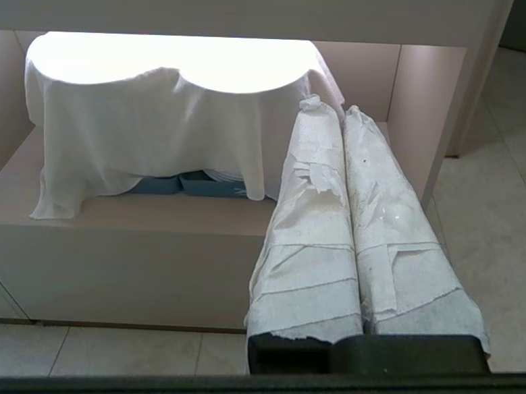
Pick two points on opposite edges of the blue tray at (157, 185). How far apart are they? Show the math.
Actual size ≈ 9.4 cm
Edge pixels: (133, 187), (180, 184)
Size in pixels = √((180 - 133)² + (187 - 184)²) = 47 px
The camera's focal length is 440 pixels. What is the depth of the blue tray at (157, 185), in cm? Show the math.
Depth = focal length · actual size / size in pixels = 440 · 9.4 / 47 = 88.0 cm
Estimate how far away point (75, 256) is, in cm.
88.1
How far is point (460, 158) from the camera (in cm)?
154.6
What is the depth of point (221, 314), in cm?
102.2
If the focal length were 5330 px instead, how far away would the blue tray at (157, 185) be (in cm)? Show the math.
Depth = focal length · actual size / size in pixels = 5330 · 9.4 / 47 = 1066.0 cm
